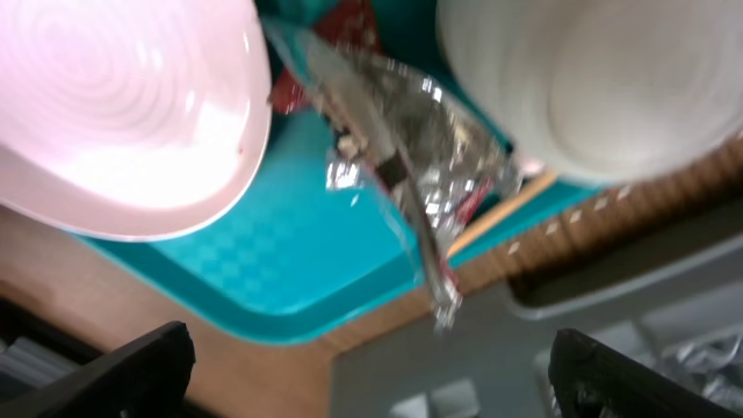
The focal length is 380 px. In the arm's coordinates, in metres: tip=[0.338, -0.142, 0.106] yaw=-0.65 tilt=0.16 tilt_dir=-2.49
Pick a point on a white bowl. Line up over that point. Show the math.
White bowl: pixel (592, 81)
Going straight down, the gripper lands at: (381, 151)
Error right in the image ≈ 0.045 m
Error up in the image ≈ 0.059 m
Image right, in the arm's axes = (cos(yaw), sin(yaw)) = (cos(-0.65), sin(-0.65)) = (0.796, -0.605)
Image up, in the arm's axes = (-sin(yaw), cos(yaw)) = (0.605, 0.796)
Move = error right * image right + error up * image up = 0.045 * (0.796, -0.605) + 0.059 * (0.605, 0.796) = (0.072, 0.020) m
New position = tip + move = (0.338, -0.142) + (0.072, 0.020) = (0.410, -0.122) m
Length of the move = sqrt(0.072^2 + 0.020^2) = 0.075 m
Already lined up (within 0.02 m)? 0.075 >= 0.02, so no
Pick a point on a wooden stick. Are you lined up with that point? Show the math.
Wooden stick: pixel (502, 214)
Going straight down, the gripper lands at: (381, 151)
Error right in the image ≈ 0.060 m
Error up in the image ≈ -0.026 m
Image right, in the arm's axes = (cos(yaw), sin(yaw)) = (cos(-0.65), sin(-0.65)) = (0.796, -0.605)
Image up, in the arm's axes = (-sin(yaw), cos(yaw)) = (0.605, 0.796)
Move = error right * image right + error up * image up = 0.060 * (0.796, -0.605) + (-0.026) * (0.605, 0.796) = (0.032, -0.057) m
New position = tip + move = (0.338, -0.142) + (0.032, -0.057) = (0.370, -0.199) m
Length of the move = sqrt(0.032^2 + (-0.057)^2) = 0.065 m
Lined up (within 0.02 m)? 0.065 >= 0.02, so no
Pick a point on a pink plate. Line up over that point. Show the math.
Pink plate: pixel (116, 93)
Going straight down, the gripper lands at: (381, 151)
Error right in the image ≈ -0.123 m
Error up in the image ≈ 0.026 m
Image right, in the arm's axes = (cos(yaw), sin(yaw)) = (cos(-0.65), sin(-0.65)) = (0.796, -0.605)
Image up, in the arm's axes = (-sin(yaw), cos(yaw)) = (0.605, 0.796)
Move = error right * image right + error up * image up = -0.123 * (0.796, -0.605) + 0.026 * (0.605, 0.796) = (-0.082, 0.095) m
New position = tip + move = (0.338, -0.142) + (-0.082, 0.095) = (0.256, -0.047) m
Length of the move = sqrt((-0.082)^2 + 0.095^2) = 0.125 m
Already lined up (within 0.02 m)? 0.125 >= 0.02, so no
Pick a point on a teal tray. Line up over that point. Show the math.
Teal tray: pixel (267, 267)
Going straight down, the gripper lands at: (381, 151)
Error right in the image ≈ -0.070 m
Error up in the image ≈ -0.085 m
Image right, in the arm's axes = (cos(yaw), sin(yaw)) = (cos(-0.65), sin(-0.65)) = (0.796, -0.605)
Image up, in the arm's axes = (-sin(yaw), cos(yaw)) = (0.605, 0.796)
Move = error right * image right + error up * image up = -0.070 * (0.796, -0.605) + (-0.085) * (0.605, 0.796) = (-0.107, -0.025) m
New position = tip + move = (0.338, -0.142) + (-0.107, -0.025) = (0.231, -0.167) m
Length of the move = sqrt((-0.107)^2 + (-0.025)^2) = 0.110 m
Already lined up (within 0.02 m)? 0.110 >= 0.02, so no
